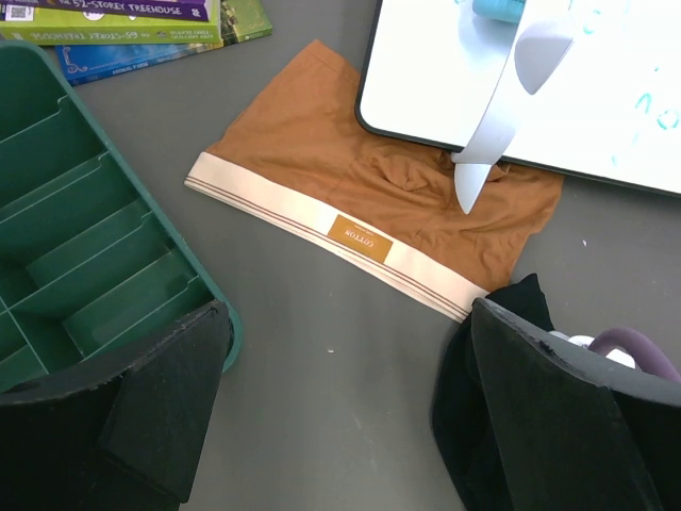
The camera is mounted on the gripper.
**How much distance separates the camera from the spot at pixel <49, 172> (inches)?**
14.2 inches

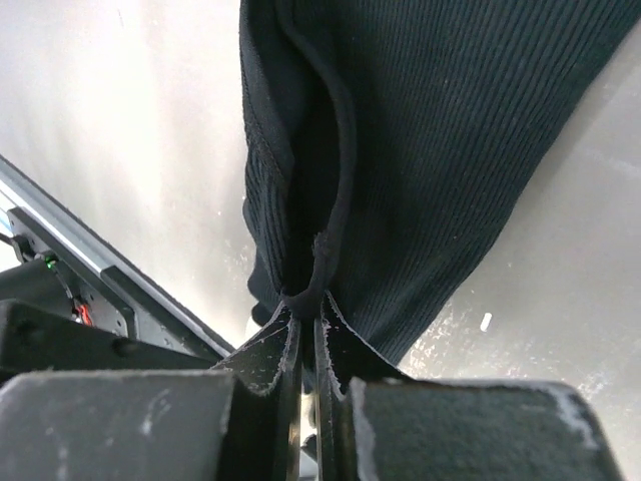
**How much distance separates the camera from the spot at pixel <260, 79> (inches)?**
5.0 inches

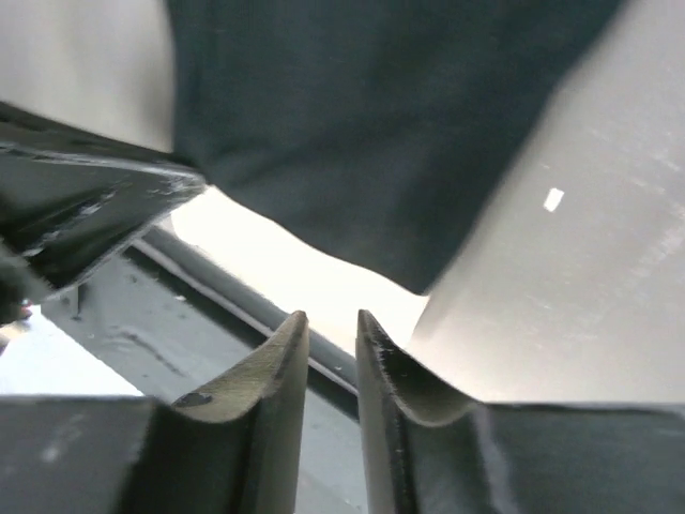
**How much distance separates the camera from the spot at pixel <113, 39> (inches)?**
7.8 inches

